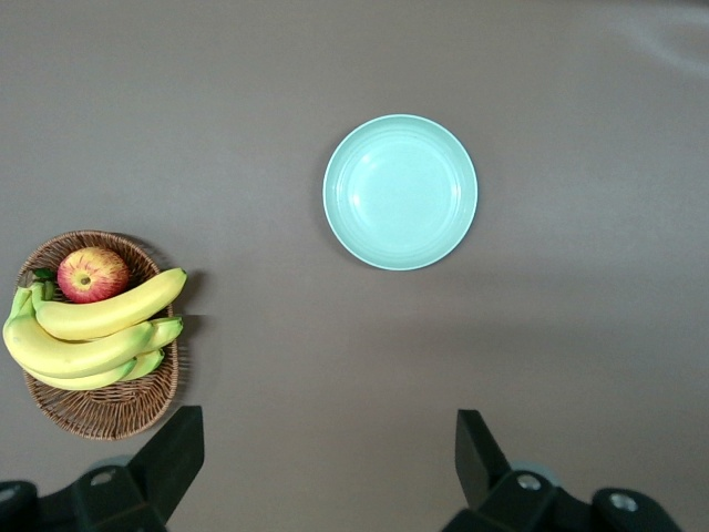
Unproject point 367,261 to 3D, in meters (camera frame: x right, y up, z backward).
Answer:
(0.012, 0.013, -0.562)

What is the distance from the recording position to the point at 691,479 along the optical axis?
0.62 meters

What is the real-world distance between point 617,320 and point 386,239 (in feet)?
1.13

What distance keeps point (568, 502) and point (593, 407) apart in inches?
23.35

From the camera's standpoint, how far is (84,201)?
570mm

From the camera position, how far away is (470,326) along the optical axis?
59.3cm

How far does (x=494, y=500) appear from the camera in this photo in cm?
9.8

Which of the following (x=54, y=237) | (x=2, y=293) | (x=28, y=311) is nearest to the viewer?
(x=28, y=311)

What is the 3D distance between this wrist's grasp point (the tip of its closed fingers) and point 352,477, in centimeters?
50.4

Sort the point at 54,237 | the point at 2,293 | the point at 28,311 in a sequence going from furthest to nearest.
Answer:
the point at 2,293, the point at 54,237, the point at 28,311

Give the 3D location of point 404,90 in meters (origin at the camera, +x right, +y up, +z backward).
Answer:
(0.062, 0.237, -0.563)

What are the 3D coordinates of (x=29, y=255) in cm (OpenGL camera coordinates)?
(-44.4, 2.1, -57.5)

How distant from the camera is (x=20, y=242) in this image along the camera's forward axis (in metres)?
0.57

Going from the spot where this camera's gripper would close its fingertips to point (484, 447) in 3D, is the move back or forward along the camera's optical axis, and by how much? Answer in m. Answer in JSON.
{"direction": "back", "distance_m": 0.041}

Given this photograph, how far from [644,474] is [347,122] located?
655mm

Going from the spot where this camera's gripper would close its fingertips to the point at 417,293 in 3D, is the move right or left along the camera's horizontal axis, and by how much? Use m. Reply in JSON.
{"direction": "right", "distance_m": 0.091}

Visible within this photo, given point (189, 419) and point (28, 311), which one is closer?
point (189, 419)

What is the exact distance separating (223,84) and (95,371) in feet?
1.27

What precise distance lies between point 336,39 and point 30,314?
1.669 feet

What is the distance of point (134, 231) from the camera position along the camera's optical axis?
1.885 ft

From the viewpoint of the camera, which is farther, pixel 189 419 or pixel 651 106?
pixel 651 106

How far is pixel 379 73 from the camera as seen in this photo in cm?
56.0

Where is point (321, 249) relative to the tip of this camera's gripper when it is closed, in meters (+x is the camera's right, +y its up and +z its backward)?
(-0.038, 0.090, -0.416)

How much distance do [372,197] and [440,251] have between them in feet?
0.37

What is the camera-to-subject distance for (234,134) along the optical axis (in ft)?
1.85

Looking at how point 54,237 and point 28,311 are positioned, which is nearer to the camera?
point 28,311

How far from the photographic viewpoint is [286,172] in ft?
1.87
